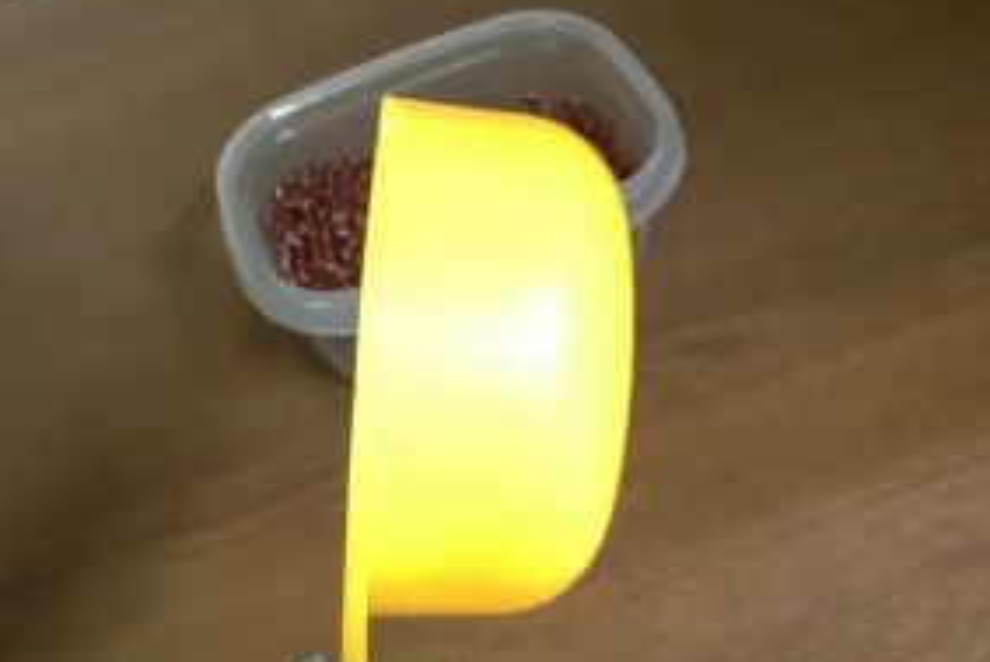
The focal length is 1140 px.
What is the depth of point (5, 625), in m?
0.404
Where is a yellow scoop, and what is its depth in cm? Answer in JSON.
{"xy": [495, 320], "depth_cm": 9.4}
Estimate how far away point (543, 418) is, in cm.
9.4
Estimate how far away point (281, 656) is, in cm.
37.6
